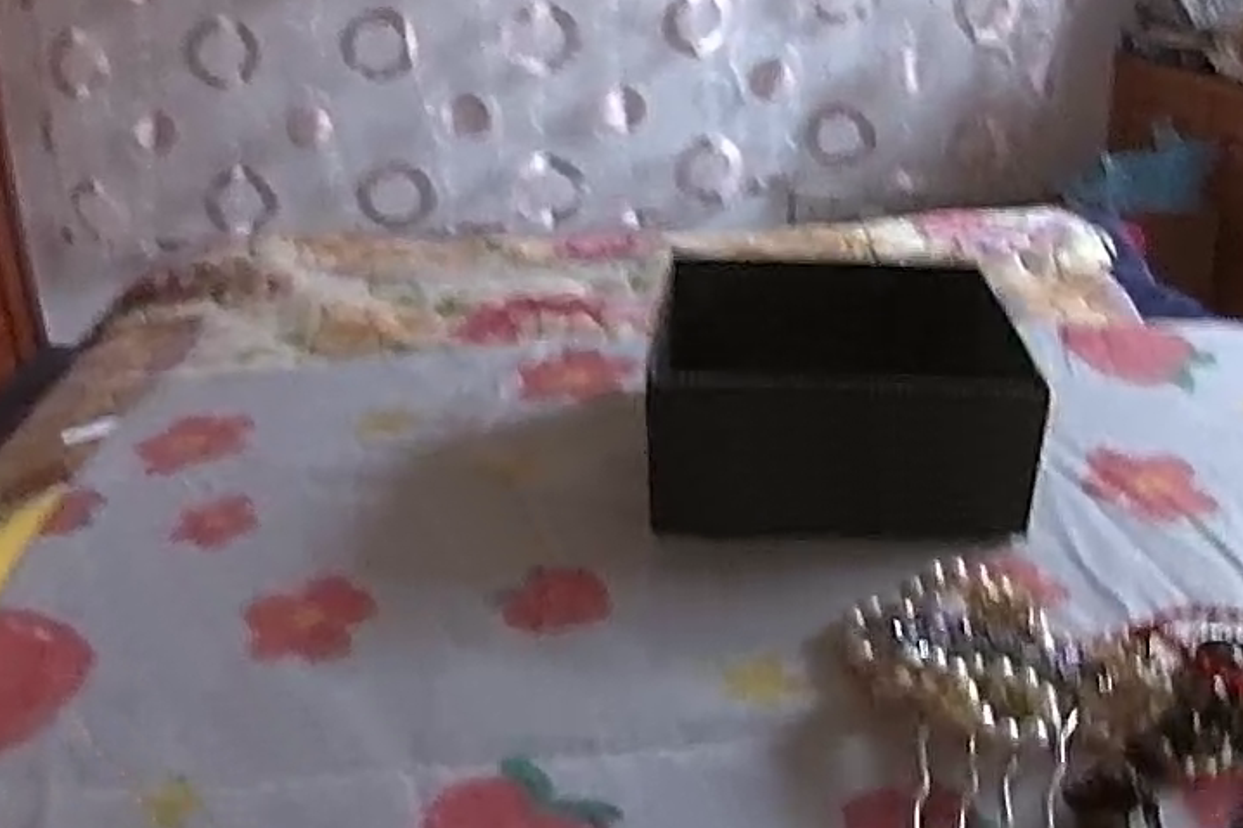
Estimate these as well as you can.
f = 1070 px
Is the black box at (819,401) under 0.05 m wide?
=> No
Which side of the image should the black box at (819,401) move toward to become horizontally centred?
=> left
